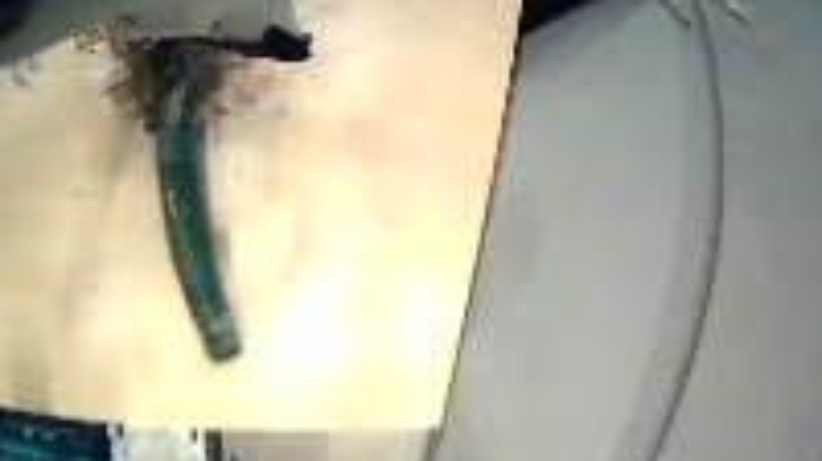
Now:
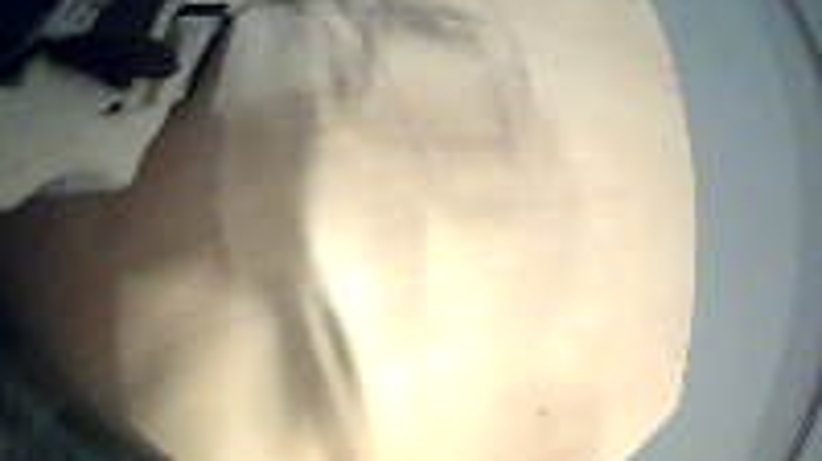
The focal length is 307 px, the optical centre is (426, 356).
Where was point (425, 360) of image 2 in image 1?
[313, 340]
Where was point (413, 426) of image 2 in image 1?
[305, 353]
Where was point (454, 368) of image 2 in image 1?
[320, 345]
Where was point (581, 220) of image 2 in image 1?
[370, 323]
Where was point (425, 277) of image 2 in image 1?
[319, 323]
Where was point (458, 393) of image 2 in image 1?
[319, 351]
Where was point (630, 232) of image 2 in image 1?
[395, 331]
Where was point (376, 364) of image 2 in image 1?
[303, 335]
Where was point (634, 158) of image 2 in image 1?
[407, 309]
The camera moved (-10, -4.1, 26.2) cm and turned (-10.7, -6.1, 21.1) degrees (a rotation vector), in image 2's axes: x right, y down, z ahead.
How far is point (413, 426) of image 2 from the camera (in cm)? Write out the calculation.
Same point in image 1: (305, 353)
Lens distortion: small
Corrected for the turn = (305, 353) rotated by (10.7, 6.1, -21.1) degrees = (337, 334)
Disparity in y = 334 − 426 = -92 px
Pixels from centre = 334 − 356 = -22 px
Depth = (focal length × move down − pixels from centre × move ahead) ÷ disparity = (307 × (-4.1) − (-22) × 26.2) ÷ (-92) = (-1258.7 − (-576.4)) ÷ (-92) = -682.3 ÷ (-92) = 7.4 cm
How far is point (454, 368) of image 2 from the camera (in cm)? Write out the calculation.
Same point in image 1: (320, 345)
Lens distortion: small
Corrected for the turn = (320, 345) rotated by (10.7, 6.1, -21.1) degrees = (346, 322)
Disparity in x = 346 − 454 = -108 px
Pixels from centre = 346 − 426 = -80 px
Depth = (focal length × move right − pixels from centre × move ahead) ÷ disparity = (307 × (-10) − (-80) × 26.2) ÷ (-108) = (-3070 − (-2096)) ÷ (-108) = -974 ÷ (-108) = 9.0 cm
